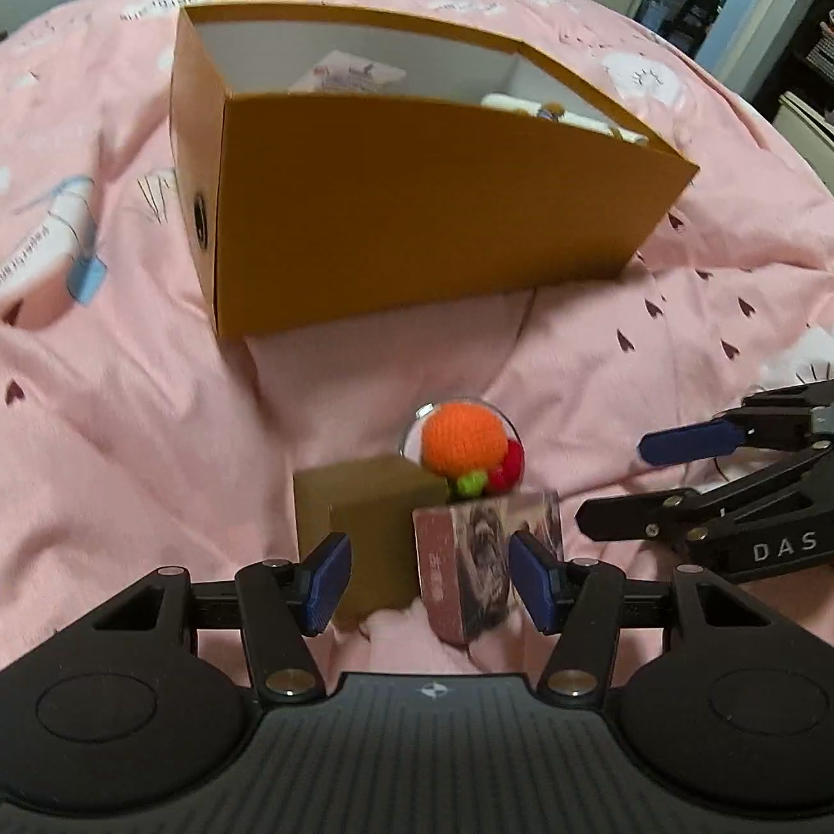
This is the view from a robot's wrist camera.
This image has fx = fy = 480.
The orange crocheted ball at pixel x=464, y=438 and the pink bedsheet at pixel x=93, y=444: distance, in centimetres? 16.6 cm.
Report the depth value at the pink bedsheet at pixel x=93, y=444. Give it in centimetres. 16.0 cm.
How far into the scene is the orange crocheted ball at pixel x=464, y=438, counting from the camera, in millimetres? 223 mm.
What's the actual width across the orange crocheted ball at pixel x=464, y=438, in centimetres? 4.2 cm.
